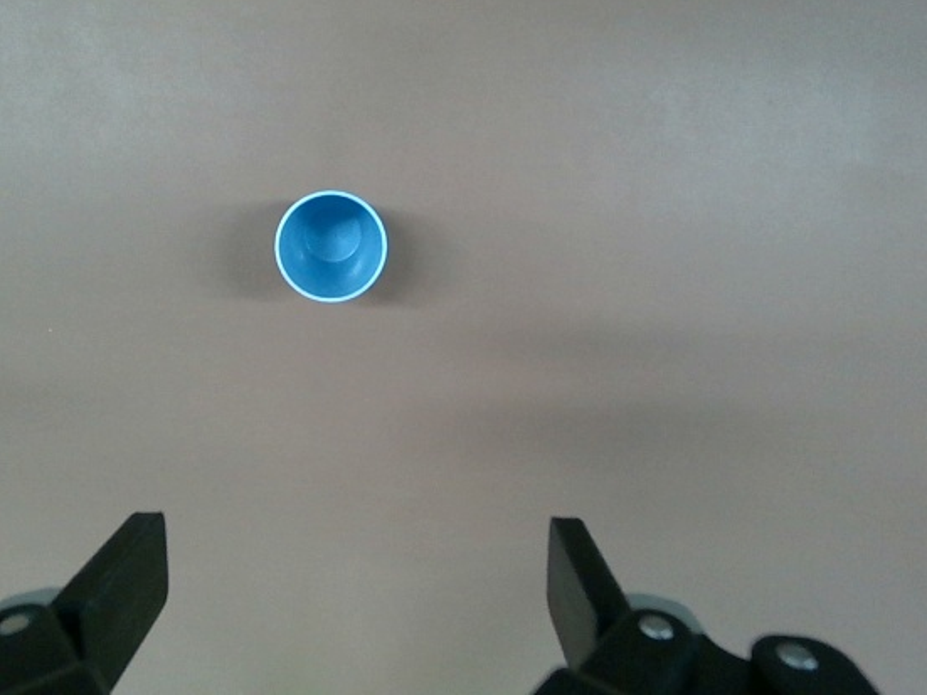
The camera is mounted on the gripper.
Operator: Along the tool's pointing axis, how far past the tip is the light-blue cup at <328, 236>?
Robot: 0.405 meters
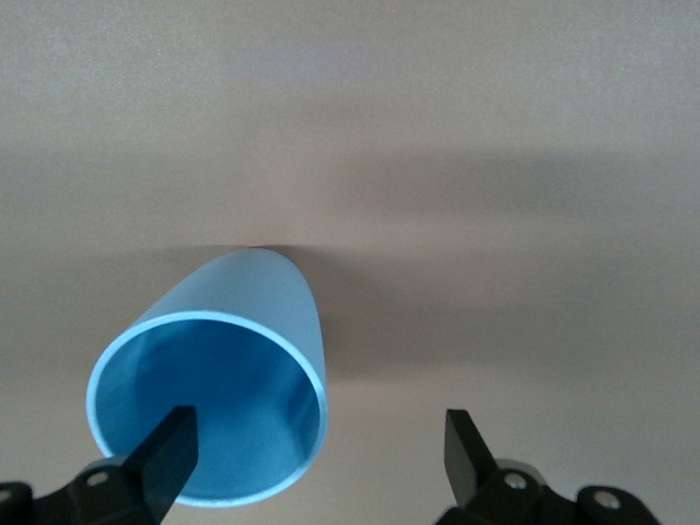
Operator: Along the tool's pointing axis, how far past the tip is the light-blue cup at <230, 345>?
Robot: 0.062 meters
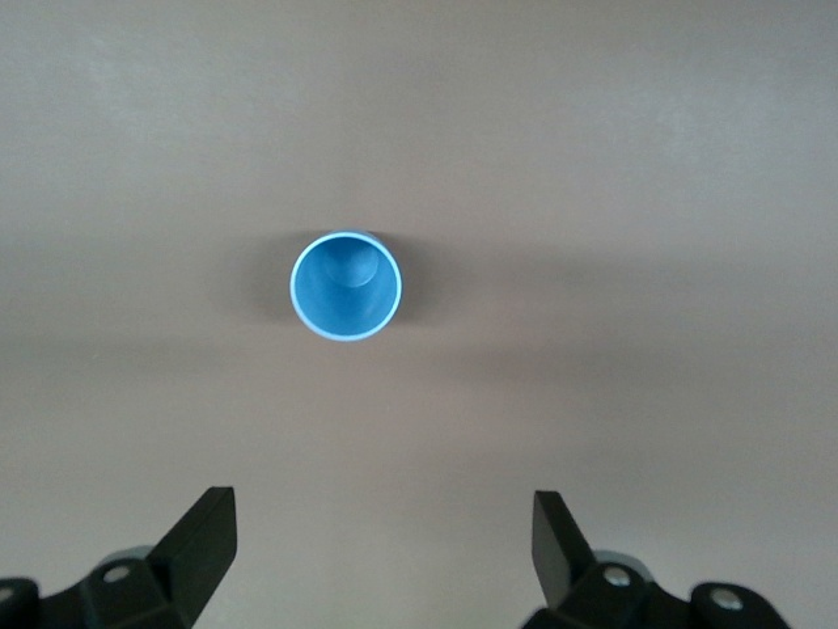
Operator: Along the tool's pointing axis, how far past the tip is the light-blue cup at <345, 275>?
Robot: 0.305 meters
